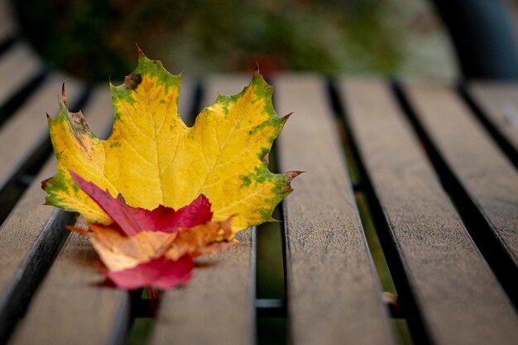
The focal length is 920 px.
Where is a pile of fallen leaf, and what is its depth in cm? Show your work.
Location: (166, 176)
Edges: (47, 203), (285, 119)
Size in the image = sqrt((285 - 47)^2 + (203 - 119)^2) = 252 px
Real size: about 14.5 cm
Depth = focal length * real size / size in the image = 920 * 14.5 / 252 = 52.9 cm
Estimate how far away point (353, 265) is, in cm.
51.1
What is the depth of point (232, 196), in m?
0.526
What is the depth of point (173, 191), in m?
0.533
